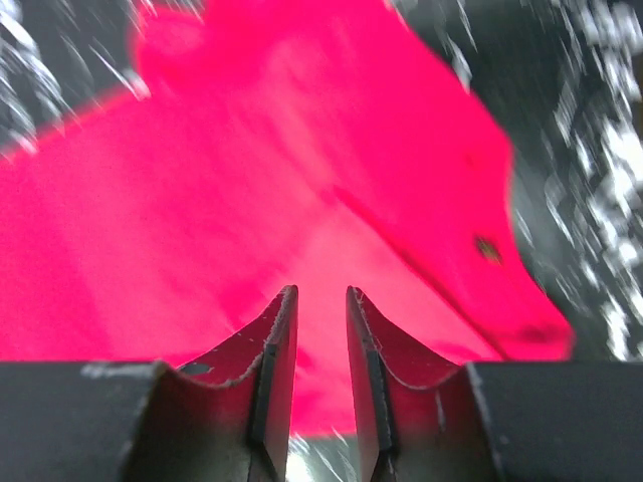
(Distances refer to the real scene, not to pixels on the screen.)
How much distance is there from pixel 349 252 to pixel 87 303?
1.004ft

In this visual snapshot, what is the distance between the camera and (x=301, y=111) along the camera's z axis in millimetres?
305

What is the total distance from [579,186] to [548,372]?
0.909 feet

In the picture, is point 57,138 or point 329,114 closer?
point 329,114

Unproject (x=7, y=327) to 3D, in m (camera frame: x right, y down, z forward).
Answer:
(-0.394, 0.102, 0.482)

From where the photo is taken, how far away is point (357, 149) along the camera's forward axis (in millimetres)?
297

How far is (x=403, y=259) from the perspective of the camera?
1.003ft

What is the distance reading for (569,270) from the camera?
0.903ft

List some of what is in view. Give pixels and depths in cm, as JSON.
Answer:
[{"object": "shirt", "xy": [301, 181], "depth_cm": 31.8}]

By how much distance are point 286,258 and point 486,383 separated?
0.309 meters

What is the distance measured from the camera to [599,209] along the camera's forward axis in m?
0.261

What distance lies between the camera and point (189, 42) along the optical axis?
1.030ft

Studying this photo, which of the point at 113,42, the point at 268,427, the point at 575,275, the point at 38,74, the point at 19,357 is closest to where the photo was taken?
the point at 268,427

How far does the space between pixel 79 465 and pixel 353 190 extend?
0.937 feet

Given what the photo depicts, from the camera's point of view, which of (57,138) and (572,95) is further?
(57,138)

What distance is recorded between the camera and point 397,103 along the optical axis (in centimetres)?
28.1

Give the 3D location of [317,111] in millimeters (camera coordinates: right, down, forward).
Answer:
(-6, -102, 300)

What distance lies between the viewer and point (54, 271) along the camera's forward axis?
0.432 metres
